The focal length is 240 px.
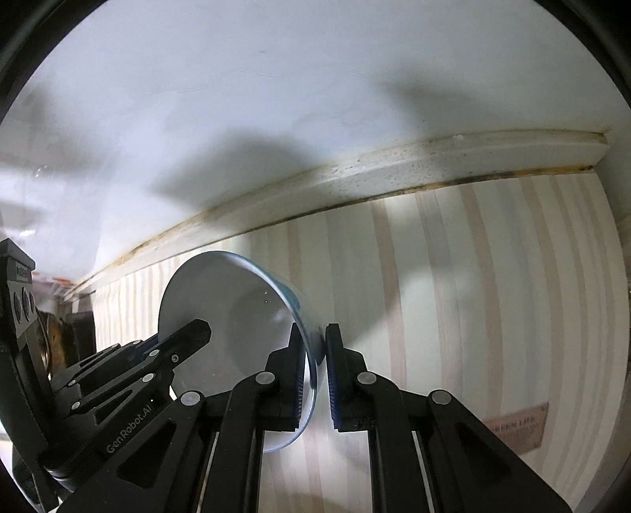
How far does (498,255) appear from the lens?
0.15 meters

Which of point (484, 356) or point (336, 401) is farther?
point (484, 356)

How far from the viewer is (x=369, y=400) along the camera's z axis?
68 millimetres

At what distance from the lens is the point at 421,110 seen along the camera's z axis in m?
0.12

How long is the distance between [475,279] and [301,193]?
15.1 cm

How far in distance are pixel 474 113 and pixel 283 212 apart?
0.18m

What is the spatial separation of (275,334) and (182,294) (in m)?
0.07

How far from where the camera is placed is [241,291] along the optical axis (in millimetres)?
160

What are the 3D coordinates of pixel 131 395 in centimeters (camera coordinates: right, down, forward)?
(-9.1, 6.3, 8.2)

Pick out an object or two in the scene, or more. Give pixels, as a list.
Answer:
- brown label [517, 425]

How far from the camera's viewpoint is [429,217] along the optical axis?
176mm

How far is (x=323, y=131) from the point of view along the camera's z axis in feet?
0.45

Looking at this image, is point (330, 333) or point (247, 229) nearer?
point (330, 333)

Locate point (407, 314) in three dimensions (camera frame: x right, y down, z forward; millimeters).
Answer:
(70, 36, 173)

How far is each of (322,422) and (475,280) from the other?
0.17 meters

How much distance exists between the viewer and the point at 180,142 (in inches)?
4.85

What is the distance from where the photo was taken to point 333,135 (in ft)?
0.47

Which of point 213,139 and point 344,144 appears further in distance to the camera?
point 344,144
